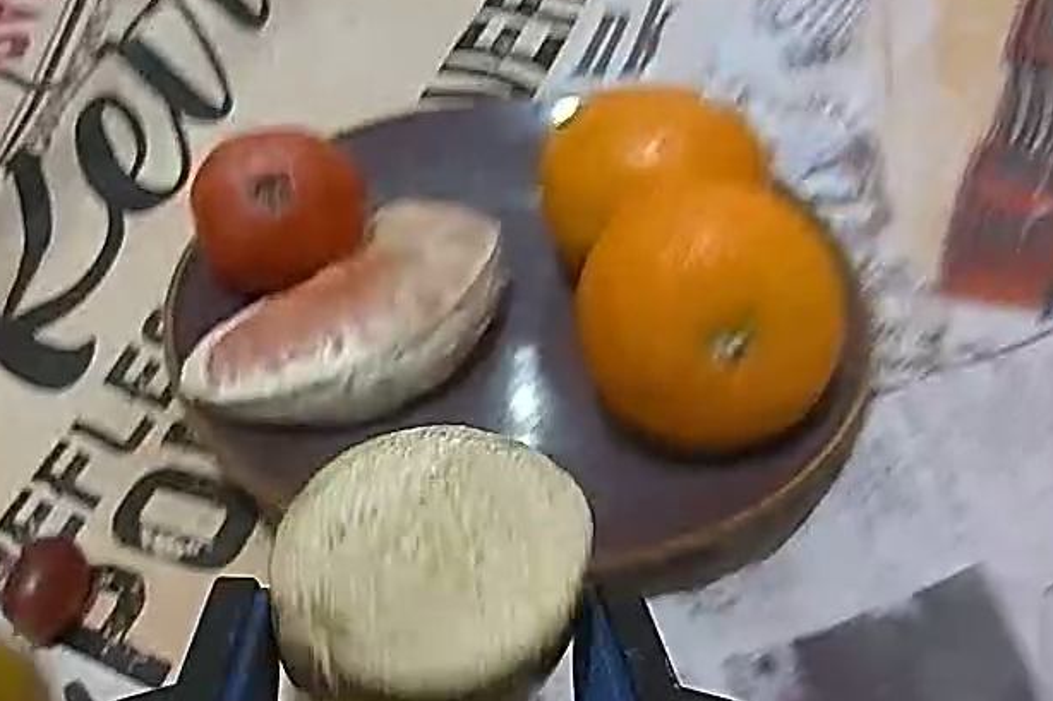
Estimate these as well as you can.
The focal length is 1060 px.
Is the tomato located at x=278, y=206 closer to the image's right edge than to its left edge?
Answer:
no
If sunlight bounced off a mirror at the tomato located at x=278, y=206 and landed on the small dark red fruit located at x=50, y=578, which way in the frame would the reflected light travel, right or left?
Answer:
left
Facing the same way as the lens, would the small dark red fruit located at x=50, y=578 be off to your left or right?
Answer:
left
